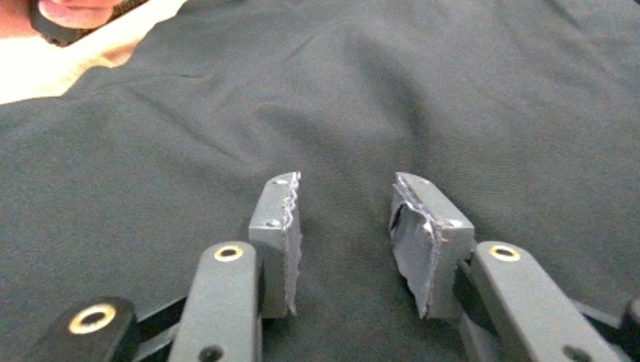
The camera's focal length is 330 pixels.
The cloth seen at (x=421, y=97) lies at a distance from point (x=311, y=213) of about 3.4 in.
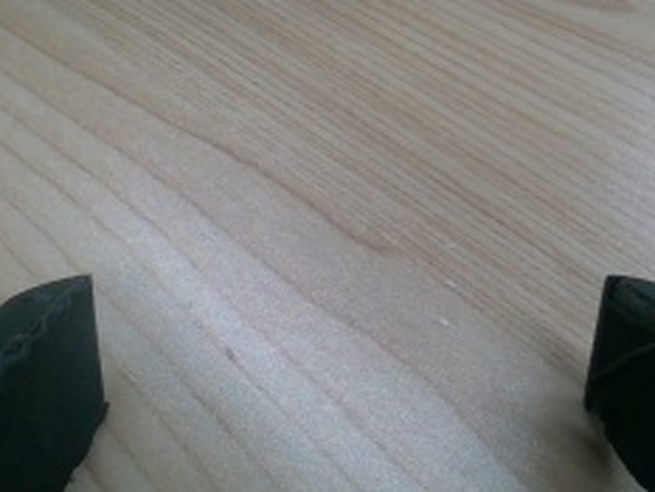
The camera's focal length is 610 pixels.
The bench seen at (x=333, y=147) lies at a distance from point (x=535, y=170) of about 1.6 in.
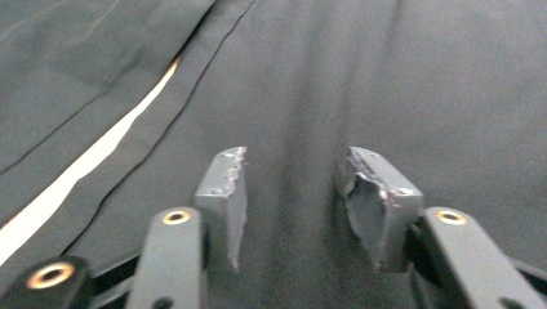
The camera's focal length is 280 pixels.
Point (x=198, y=35) lies at a distance from the fabric seen at (x=419, y=77) of about 6.0 in.
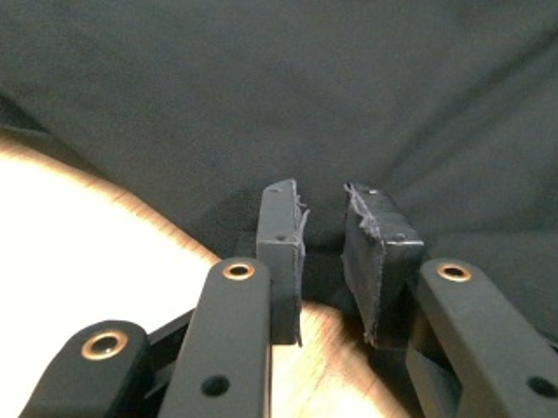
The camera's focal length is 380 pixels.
The garment seen at (x=351, y=105) lies at a distance from point (x=53, y=54) of about 3.3 in.
